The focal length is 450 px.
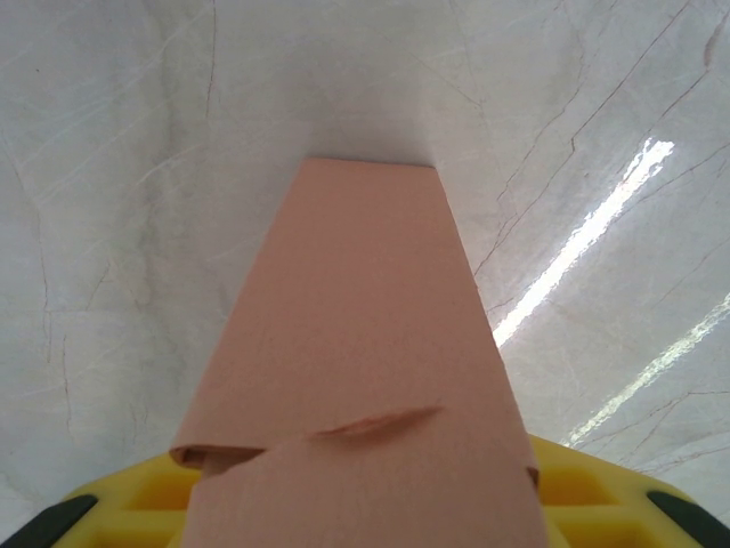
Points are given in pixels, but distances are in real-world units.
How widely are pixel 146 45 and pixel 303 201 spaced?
65 millimetres

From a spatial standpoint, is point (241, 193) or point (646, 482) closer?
point (646, 482)

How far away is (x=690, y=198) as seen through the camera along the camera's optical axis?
131 mm

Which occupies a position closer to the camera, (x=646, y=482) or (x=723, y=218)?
(x=646, y=482)

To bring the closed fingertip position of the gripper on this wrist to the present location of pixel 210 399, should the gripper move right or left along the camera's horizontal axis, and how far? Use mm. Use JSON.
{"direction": "left", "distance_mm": 22}

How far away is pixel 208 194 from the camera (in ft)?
0.472

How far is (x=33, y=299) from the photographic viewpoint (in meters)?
0.174

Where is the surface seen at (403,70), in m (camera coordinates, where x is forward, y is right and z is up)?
(0.120, 0.012, 0.055)

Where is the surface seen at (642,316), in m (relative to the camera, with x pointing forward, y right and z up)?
(0.153, 0.097, -0.014)

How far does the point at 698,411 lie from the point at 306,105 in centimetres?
18.4

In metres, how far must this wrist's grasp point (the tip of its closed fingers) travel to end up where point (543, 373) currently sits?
0.103

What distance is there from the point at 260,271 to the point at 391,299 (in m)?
0.025

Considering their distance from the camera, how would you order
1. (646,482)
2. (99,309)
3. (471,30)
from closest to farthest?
(646,482)
(471,30)
(99,309)

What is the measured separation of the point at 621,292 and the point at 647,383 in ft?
0.148

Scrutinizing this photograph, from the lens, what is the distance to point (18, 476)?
23.9cm

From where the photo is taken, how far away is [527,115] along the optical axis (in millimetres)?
123

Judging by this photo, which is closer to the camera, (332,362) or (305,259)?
(332,362)

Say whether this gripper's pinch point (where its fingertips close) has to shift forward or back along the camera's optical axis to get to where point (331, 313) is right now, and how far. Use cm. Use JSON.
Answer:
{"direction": "back", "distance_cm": 1.8}

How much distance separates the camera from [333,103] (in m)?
0.126

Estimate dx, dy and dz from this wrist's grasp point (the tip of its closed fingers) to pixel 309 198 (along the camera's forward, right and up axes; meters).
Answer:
(0.019, -0.014, 0.054)

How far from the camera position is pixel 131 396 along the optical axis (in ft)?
0.648

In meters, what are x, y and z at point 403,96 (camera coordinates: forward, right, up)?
(0.123, 0.012, 0.049)

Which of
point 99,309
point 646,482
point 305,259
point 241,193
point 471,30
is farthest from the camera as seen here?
point 99,309

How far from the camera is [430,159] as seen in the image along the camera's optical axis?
13.2 cm

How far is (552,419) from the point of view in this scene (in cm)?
18.2

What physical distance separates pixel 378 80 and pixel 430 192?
0.113 ft

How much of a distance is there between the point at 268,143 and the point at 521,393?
5.20 inches
